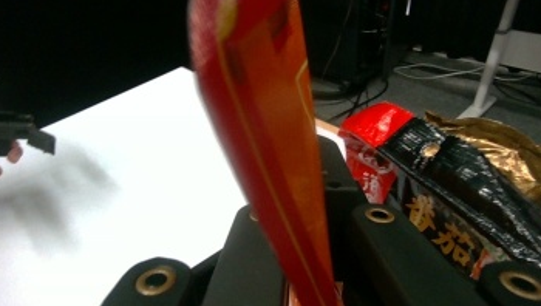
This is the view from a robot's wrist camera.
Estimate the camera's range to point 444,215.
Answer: around 18.8 centimeters
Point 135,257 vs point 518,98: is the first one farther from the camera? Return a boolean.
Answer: false
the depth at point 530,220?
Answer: around 14.3 centimeters
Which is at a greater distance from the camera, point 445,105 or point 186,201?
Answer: point 445,105
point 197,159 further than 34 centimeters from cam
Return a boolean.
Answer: true
